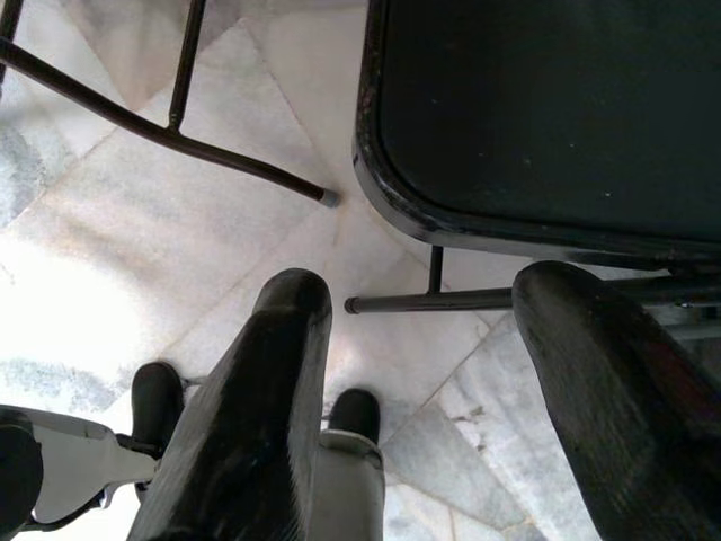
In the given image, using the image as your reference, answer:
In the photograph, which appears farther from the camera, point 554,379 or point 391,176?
point 391,176

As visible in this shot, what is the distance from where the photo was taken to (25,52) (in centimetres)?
43.3

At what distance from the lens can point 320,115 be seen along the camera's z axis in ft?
2.29

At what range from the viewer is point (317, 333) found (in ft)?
0.27

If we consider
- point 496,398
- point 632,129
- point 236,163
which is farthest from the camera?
point 496,398

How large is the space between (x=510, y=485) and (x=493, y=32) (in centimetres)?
57.6

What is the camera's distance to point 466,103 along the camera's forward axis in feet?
0.93

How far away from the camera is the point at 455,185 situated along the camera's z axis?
0.27 meters

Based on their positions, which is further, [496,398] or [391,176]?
[496,398]

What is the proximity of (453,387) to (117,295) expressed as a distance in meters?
0.50

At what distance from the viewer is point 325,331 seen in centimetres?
9.3

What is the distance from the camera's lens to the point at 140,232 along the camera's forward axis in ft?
2.21

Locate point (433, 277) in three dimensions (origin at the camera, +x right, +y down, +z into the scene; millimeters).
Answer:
(76, 11, 496)

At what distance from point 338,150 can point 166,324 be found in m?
0.36

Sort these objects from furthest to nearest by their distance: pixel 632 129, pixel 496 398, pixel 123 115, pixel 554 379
pixel 496 398 > pixel 123 115 > pixel 632 129 > pixel 554 379

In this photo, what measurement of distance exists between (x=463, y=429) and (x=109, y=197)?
61.8cm

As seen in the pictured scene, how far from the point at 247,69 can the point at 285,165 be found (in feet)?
0.57

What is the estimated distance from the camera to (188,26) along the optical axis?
57.4cm

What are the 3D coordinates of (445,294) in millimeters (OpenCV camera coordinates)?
(86, 28, 477)

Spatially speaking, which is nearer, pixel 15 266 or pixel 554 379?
pixel 554 379

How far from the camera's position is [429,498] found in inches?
24.77

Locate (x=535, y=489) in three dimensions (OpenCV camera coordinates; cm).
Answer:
(23.8, 30.6, 63.1)
